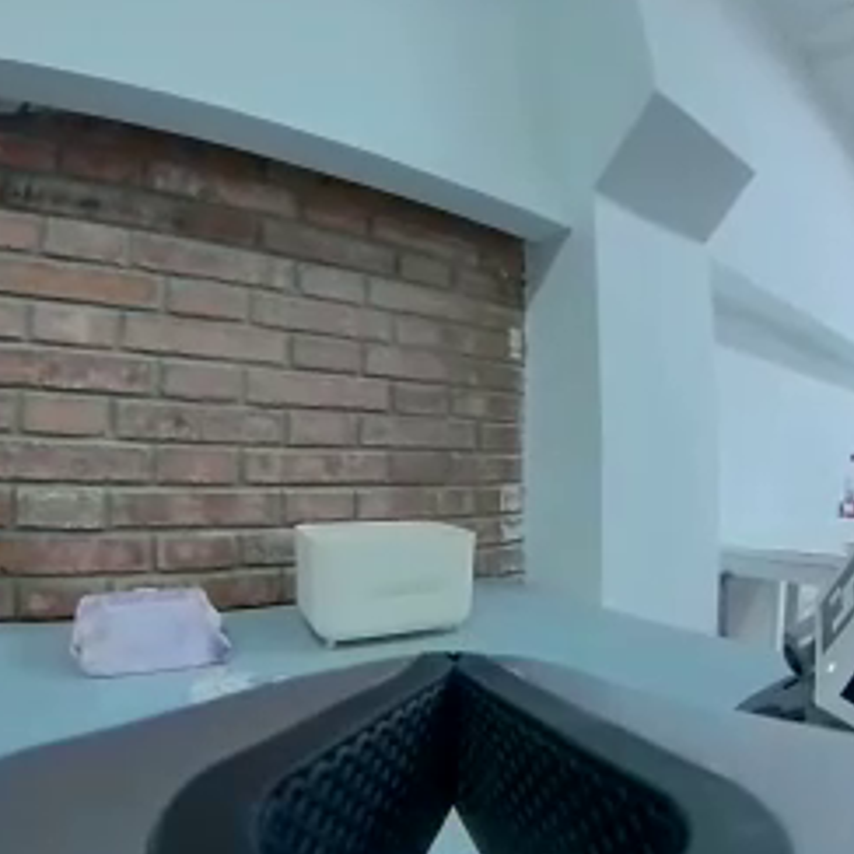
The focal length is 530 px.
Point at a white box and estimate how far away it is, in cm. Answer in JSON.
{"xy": [369, 579], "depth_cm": 57.4}
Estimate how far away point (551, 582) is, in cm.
92.4
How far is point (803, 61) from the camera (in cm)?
223.3
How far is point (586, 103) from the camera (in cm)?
91.5
